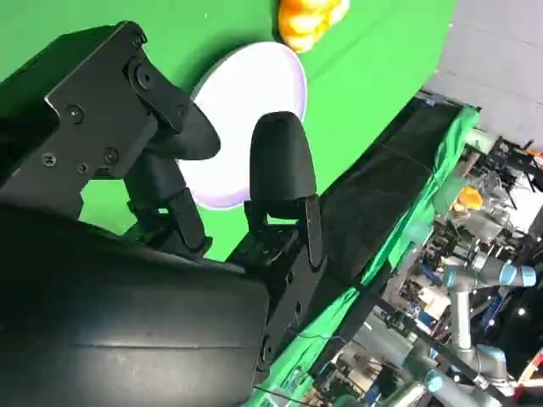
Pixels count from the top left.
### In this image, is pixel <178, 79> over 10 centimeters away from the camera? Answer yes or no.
Yes.

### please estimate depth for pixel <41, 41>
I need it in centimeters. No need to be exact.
19 centimeters.

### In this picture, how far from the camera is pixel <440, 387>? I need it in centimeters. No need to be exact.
104 centimeters.

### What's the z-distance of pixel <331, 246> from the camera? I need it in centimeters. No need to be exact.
90 centimeters.

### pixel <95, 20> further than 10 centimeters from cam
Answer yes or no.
Yes.

